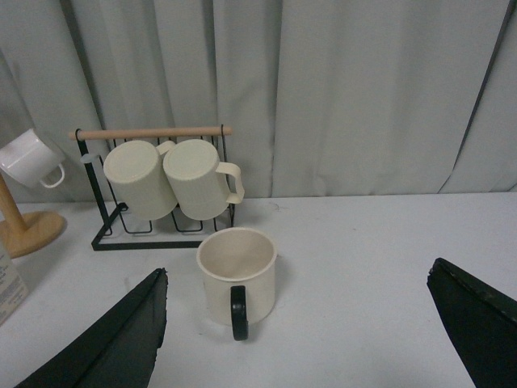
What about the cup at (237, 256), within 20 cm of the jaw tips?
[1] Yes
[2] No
2
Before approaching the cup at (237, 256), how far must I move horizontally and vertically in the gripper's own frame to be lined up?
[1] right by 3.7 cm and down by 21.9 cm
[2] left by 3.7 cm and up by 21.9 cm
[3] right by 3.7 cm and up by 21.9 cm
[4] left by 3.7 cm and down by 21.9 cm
4
